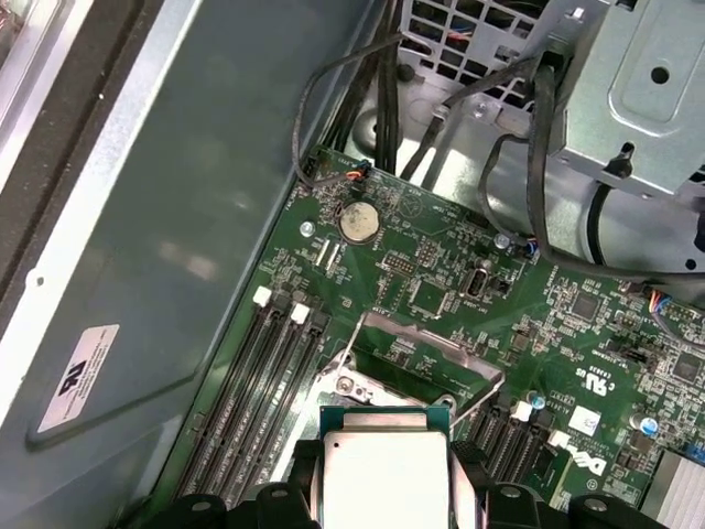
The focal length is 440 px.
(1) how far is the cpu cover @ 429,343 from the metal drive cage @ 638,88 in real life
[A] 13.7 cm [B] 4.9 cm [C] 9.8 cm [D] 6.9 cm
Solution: A
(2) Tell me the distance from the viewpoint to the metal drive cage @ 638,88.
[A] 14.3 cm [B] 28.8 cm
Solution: A
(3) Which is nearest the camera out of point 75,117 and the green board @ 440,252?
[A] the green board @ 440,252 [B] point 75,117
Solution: B
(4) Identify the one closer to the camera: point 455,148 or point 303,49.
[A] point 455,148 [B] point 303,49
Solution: B
